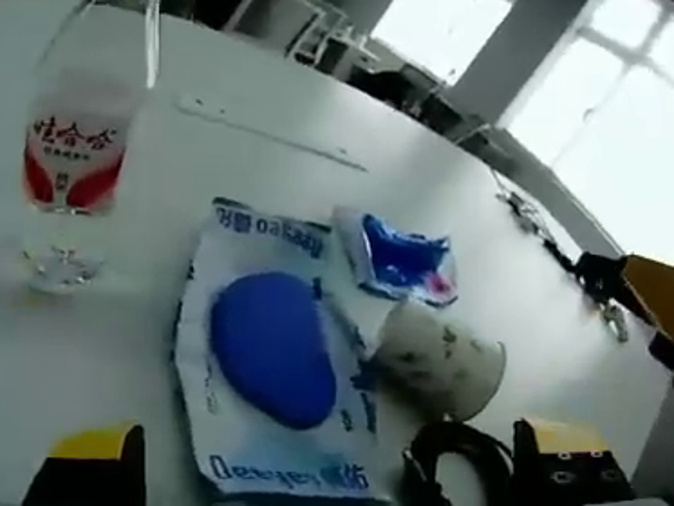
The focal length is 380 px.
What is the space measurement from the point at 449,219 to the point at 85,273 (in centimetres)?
55.1

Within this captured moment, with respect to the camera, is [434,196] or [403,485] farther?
[434,196]

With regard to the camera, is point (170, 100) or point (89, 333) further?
point (170, 100)

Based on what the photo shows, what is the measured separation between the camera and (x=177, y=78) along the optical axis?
0.463m

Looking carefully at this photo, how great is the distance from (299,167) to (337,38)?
10.388ft

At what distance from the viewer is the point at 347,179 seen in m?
0.493

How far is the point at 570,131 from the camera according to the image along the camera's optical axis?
7.248 ft

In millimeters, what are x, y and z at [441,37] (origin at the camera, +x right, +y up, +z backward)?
(1036, 2097, -3205)

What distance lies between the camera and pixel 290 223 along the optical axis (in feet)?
0.963

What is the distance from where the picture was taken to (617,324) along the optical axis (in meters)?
0.882

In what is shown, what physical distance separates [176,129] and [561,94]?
282.1 centimetres

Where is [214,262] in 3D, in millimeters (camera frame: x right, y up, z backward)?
(-78, -6, -236)

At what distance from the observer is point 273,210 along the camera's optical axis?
0.343 meters

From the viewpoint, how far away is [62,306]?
0.162 metres

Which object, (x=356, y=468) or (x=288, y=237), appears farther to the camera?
(x=288, y=237)

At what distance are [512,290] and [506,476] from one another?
370mm

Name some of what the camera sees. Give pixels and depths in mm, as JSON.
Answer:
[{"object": "blue-printed pouch", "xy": [271, 364], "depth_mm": 204}]

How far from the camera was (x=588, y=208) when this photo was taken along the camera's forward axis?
2074mm
